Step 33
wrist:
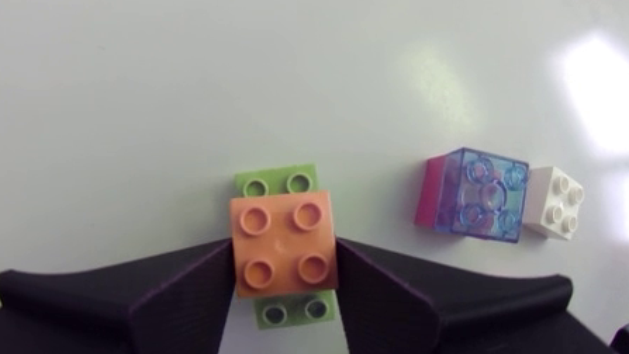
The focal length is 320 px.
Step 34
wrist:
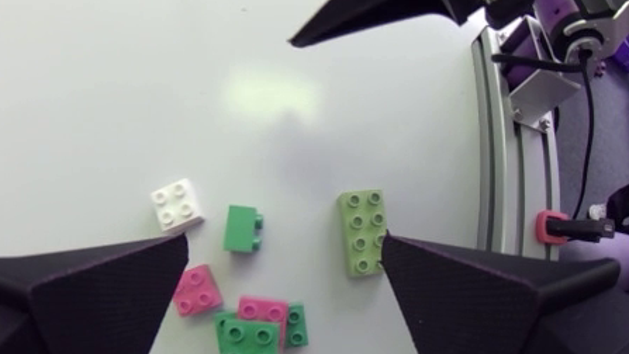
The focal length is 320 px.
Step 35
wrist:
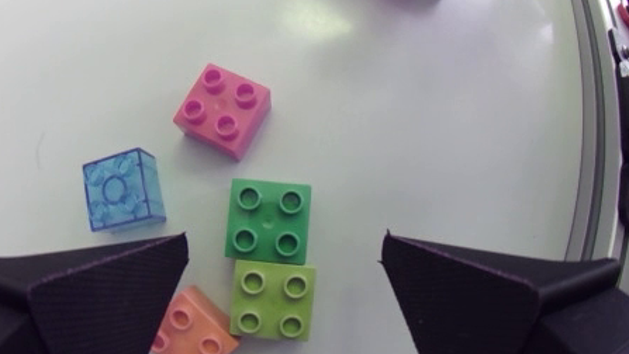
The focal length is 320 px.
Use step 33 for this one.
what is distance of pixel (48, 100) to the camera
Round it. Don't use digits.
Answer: thirteen centimetres
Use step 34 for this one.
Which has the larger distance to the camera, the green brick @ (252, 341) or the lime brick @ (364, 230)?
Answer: the lime brick
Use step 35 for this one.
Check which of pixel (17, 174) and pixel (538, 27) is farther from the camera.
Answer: pixel (538, 27)
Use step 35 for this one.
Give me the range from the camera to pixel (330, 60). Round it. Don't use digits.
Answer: sixteen centimetres
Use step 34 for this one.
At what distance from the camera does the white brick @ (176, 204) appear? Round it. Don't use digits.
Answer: twenty-two centimetres
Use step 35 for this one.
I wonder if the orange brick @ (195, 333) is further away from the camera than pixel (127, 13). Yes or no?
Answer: no
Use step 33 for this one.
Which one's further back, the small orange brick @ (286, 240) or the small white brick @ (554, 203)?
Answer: the small white brick
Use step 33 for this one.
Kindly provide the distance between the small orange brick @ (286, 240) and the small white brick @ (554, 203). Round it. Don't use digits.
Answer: fourteen centimetres
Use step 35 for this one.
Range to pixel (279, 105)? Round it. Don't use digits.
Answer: fifteen centimetres
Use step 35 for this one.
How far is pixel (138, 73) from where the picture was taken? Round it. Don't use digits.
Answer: fourteen centimetres
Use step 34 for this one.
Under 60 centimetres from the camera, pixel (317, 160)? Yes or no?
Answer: yes
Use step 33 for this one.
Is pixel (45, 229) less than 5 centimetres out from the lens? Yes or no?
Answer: no
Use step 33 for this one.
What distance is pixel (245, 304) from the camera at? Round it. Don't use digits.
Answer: thirteen centimetres
